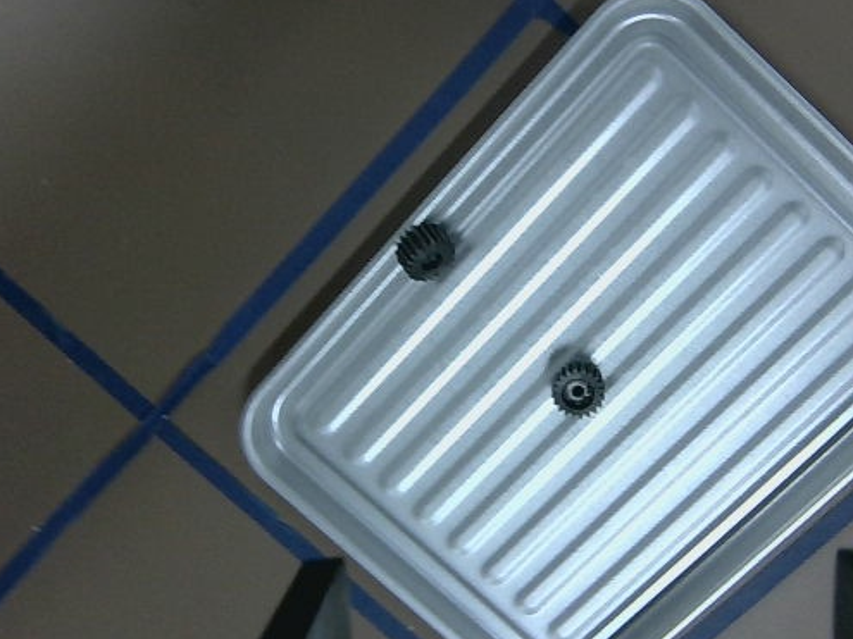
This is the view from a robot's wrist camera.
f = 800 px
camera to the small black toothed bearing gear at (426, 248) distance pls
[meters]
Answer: 0.304 meters or so.
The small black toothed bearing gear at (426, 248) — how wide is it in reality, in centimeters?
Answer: 2.2 centimeters
